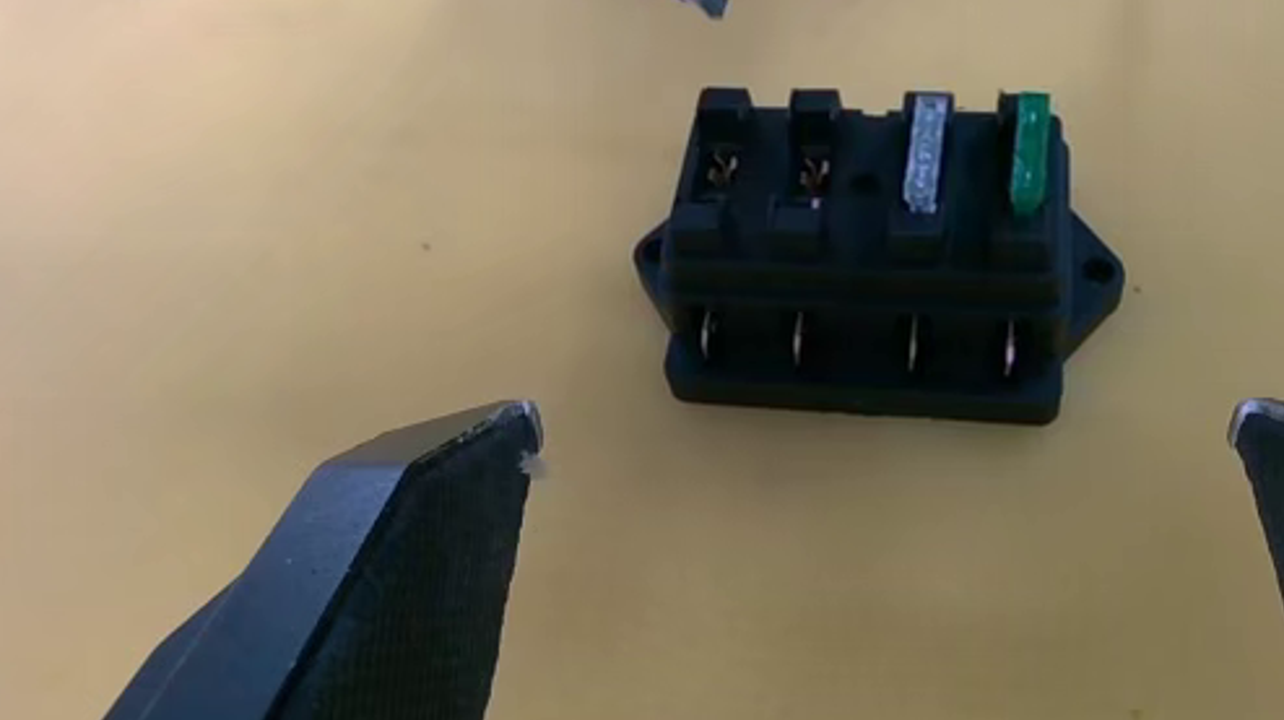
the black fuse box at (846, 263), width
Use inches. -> ~1.8 inches
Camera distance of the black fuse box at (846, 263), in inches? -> ~5.6 inches
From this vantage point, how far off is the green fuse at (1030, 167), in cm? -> ~13.8 centimetres
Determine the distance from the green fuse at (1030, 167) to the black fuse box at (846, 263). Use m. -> ~0.028 metres
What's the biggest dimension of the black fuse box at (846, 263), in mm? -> ~79 millimetres
